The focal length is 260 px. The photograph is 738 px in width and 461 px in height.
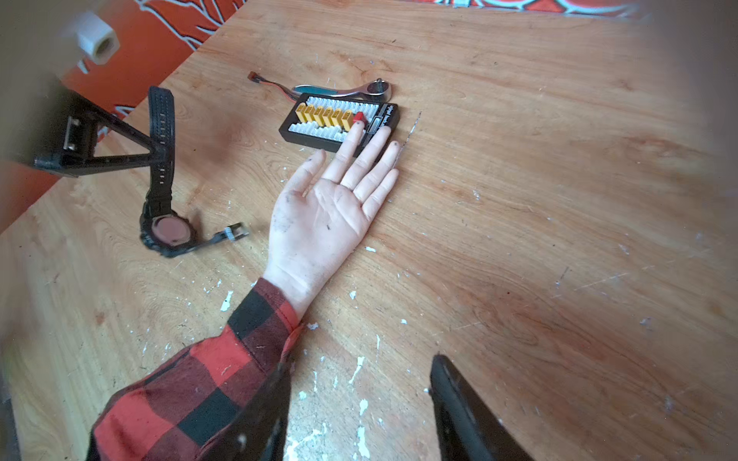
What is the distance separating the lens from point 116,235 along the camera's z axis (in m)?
0.363

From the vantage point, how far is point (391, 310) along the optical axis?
22.2 cm

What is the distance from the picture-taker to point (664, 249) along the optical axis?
7.46 inches

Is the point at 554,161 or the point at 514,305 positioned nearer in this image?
the point at 514,305

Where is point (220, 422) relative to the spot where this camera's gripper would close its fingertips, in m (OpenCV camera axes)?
(-0.088, 0.064, 0.065)

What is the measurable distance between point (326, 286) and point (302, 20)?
48.6 centimetres

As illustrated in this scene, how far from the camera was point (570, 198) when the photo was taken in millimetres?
223

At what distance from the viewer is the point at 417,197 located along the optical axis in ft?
0.860

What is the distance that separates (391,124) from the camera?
0.295 meters

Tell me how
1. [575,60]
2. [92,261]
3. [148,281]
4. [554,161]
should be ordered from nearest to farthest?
[554,161] → [575,60] → [148,281] → [92,261]

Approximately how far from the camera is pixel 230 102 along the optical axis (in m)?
0.431

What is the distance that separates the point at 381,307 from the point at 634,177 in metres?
0.236

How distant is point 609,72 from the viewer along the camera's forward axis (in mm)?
265

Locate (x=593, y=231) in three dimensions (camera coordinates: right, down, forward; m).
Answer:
(0.187, 0.005, 0.207)

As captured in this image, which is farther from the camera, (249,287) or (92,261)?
(92,261)

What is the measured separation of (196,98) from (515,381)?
1.931 feet

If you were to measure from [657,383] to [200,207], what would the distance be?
1.480 ft

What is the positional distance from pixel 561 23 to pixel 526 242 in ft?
0.914

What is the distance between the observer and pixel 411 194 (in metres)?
0.265

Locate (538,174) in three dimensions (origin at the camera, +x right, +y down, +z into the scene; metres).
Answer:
(0.164, -0.043, 0.239)

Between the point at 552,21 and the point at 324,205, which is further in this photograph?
the point at 552,21

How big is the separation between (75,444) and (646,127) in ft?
1.955

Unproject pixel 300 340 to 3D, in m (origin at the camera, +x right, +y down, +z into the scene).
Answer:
(-0.054, 0.097, 0.231)

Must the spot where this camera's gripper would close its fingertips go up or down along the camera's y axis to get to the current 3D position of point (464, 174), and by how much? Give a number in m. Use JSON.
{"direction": "up", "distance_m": 0.098}

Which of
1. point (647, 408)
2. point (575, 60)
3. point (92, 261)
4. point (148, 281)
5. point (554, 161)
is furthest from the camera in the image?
point (92, 261)

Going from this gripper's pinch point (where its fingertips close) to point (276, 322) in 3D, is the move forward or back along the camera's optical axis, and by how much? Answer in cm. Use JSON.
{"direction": "forward", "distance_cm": 10.4}

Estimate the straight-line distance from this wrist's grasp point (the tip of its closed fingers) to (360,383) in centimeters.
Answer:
12.8
